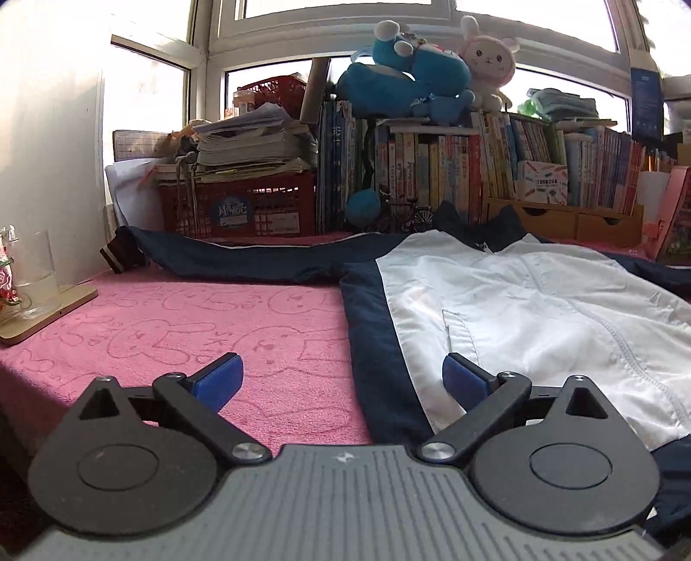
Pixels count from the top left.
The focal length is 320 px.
**If x were measured rightward from the left edge, which of the pink rabbit-print cover seen at <150, 324> and the image centre would have the higher x, the centre or the object?
(A) the centre
(B) the object**
A

**To move the pink rabbit-print cover seen at <150, 324> closer to the middle of the picture, which way would it have to go, right or left?
(A) right
(B) left**
A

